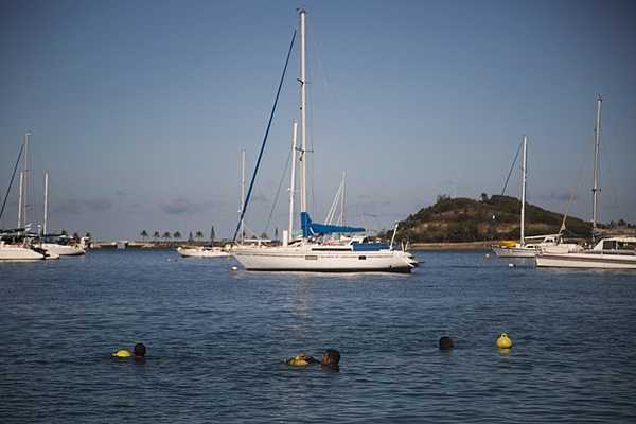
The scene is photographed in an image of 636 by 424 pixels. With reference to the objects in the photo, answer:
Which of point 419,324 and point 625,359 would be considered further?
point 419,324

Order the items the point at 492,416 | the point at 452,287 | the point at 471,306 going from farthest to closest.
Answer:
the point at 452,287, the point at 471,306, the point at 492,416

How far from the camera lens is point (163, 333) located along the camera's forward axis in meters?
32.7

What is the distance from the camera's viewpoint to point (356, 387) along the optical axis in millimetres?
21312

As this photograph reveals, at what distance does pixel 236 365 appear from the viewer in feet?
80.9

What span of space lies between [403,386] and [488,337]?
1099 cm

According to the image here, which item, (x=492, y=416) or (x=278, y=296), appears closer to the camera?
(x=492, y=416)

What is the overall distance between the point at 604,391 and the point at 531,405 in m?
2.84

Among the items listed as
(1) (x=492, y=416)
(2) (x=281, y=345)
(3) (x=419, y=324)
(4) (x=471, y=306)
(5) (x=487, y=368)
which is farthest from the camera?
(4) (x=471, y=306)

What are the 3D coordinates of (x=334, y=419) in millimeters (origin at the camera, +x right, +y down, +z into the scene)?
(377, 4753, 17922)

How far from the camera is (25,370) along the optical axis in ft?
77.6

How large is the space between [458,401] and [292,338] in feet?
39.6

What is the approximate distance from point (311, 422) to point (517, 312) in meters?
26.8

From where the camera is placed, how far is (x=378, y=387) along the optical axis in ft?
69.8

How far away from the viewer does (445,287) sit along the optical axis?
206ft

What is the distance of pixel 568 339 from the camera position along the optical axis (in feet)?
100

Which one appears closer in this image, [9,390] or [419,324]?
[9,390]

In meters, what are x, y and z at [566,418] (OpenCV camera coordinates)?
(5.74, 4.76, 18.03)

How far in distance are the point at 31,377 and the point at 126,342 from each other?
23.2 feet

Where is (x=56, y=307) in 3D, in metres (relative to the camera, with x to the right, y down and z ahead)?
(-14.73, 5.41, 44.06)

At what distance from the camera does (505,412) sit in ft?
60.6

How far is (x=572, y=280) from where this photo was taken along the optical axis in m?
70.7

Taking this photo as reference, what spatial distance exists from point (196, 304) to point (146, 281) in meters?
29.8
